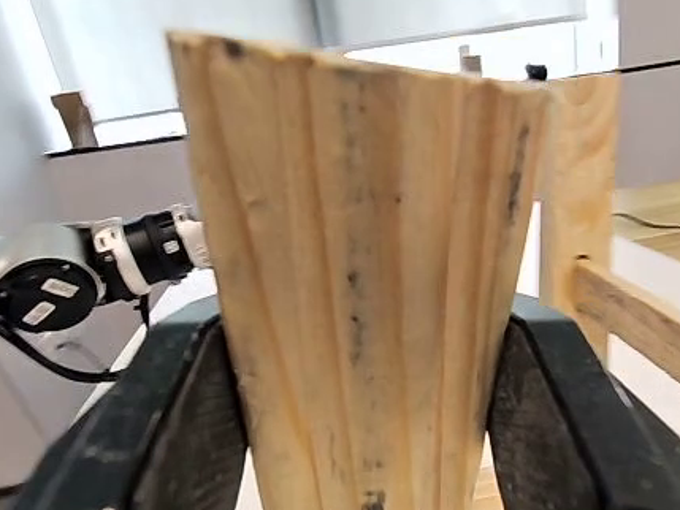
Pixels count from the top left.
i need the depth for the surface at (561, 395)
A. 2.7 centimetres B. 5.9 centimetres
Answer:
B.
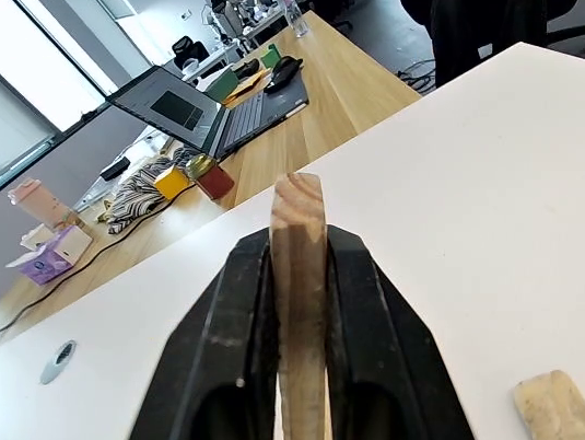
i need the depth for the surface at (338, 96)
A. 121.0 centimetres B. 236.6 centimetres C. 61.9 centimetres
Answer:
C.
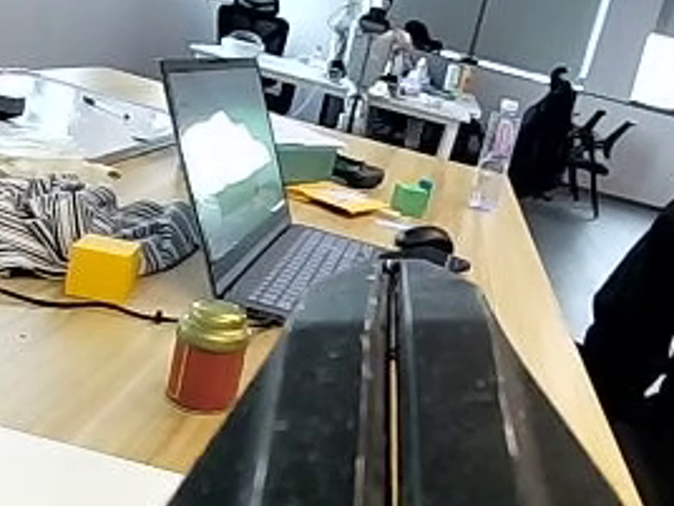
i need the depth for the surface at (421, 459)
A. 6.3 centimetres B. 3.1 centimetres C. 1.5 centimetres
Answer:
A.
